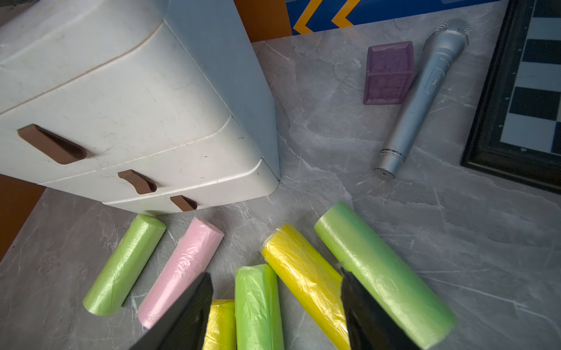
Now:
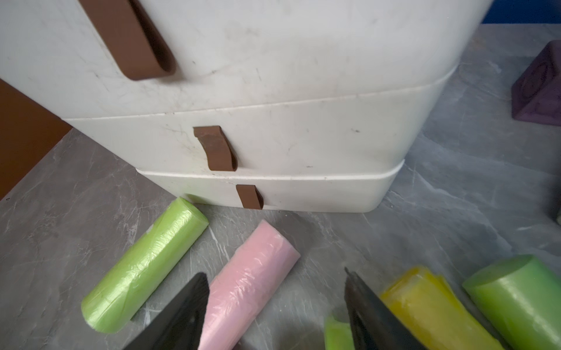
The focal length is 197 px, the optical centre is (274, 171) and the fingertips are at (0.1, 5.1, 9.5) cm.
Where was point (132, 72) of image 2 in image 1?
[61, 162]
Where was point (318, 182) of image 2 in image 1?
[215, 185]
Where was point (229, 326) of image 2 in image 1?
[178, 289]
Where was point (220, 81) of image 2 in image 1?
[114, 152]
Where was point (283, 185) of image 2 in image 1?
[198, 191]
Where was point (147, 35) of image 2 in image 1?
[61, 145]
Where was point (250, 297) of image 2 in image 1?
[188, 268]
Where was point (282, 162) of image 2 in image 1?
[184, 178]
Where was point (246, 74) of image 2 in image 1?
[124, 147]
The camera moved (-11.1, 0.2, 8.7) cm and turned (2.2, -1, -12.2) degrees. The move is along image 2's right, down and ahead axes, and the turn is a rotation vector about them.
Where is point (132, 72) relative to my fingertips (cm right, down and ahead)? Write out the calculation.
Same point in image 1: (61, 162)
Lens distortion: small
Without the rotation = (61, 162) rotated by (-2.2, 1, 12.2) degrees = (75, 126)
Shift in x = 75 - 132 = -57 px
Pixels from centre = 75 - 274 = -199 px
Depth = (focal length * move right - pixels from centre * move ahead) / shift = (197 * (-11.1) - (-199) * 8.7) / (-57) = (-2186.7 - (-1731.3)) / (-57) = -455.4 / (-57) = 8.0 cm
Right of the camera: about -5.7 cm
Down from the camera: about -3.8 cm
Offset = (right, down, depth) - fingertips = (-5.7, -3.8, 8.0) - (0.1, 5.1, 9.5) = (-5.8, -8.9, -1.5) cm
Would closing now pinch that exact spot? no
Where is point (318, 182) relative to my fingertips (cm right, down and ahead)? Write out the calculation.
Same point in image 1: (215, 185)
Lens distortion: small
Without the rotation = (215, 185) rotated by (-2.2, 1, 12.2) degrees = (216, 180)
Shift in x = 216 - 318 = -102 px
Pixels from centre = 216 - 274 = -58 px
Depth = (focal length * move right - pixels from centre * move ahead) / shift = (197 * (-11.1) - (-58) * 8.7) / (-102) = (-2186.7 - (-504.6)) / (-102) = -1682.1 / (-102) = 16.5 cm
Right of the camera = (x - centre x) * depth / focal length = (318 - 274) * 16.5 / 197 = 3.7 cm
Down from the camera = (y - centre y) * depth / focal length = (182 - 171) * 16.5 / 197 = 0.9 cm
Offset = (right, down, depth) - fingertips = (3.7, 0.9, 16.5) - (0.1, 5.1, 9.5) = (3.6, -4.2, 7.0) cm
Would closing now pinch that exact spot? no
